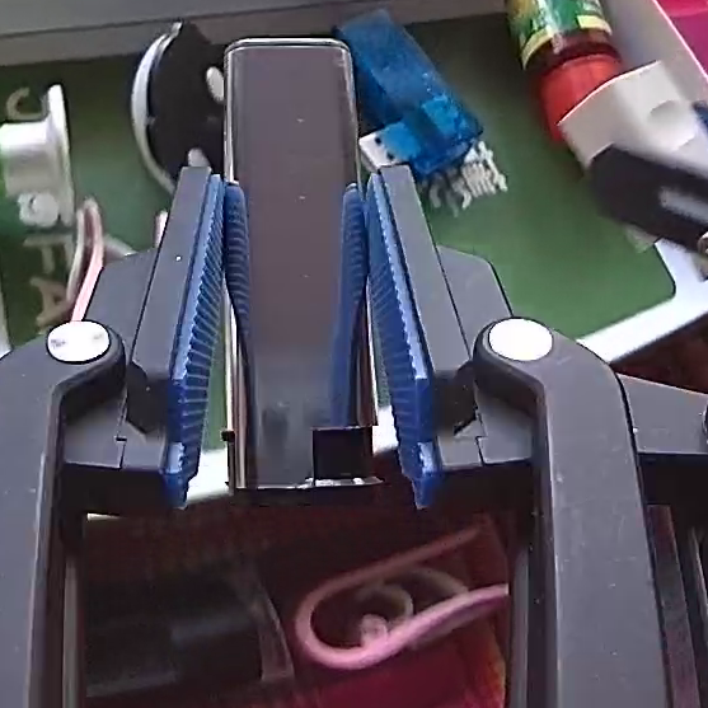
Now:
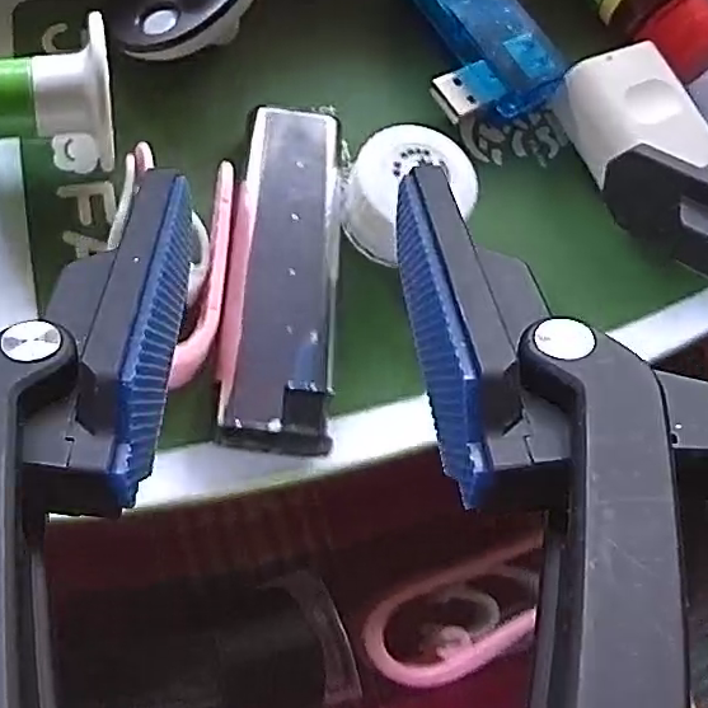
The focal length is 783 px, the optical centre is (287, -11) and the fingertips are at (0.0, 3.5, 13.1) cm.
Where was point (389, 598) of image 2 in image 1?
[315, 591]
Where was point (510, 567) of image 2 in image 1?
[423, 566]
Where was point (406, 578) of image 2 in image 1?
[331, 574]
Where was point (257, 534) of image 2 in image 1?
[203, 537]
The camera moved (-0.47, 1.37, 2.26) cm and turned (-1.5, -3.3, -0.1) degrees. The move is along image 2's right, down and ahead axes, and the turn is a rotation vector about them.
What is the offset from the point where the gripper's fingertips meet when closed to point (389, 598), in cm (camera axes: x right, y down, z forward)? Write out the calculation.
Match in image 1: (315, 591)
Lens distortion: too large to triangulate
Estimated depth ~ 10.4 cm
Right of the camera ~ 1.7 cm
Down from the camera ~ 10.5 cm
Offset = (right, down, depth) - fingertips = (1.7, 10.5, 10.4) - (0.0, 3.5, 13.1) = (1.7, 7.0, -2.7) cm
Would the fingertips close on that exact spot? no
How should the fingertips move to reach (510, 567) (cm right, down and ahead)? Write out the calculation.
Match in image 1: (423, 566)
Lens distortion: too large to triangulate
Estimated depth ~ 11.1 cm
Right of the camera ~ 4.1 cm
Down from the camera ~ 10.6 cm
Offset = (right, down, depth) - fingertips = (4.1, 10.6, 11.1) - (0.0, 3.5, 13.1) = (4.1, 7.1, -2.0) cm
Would the fingertips close on that exact spot? no
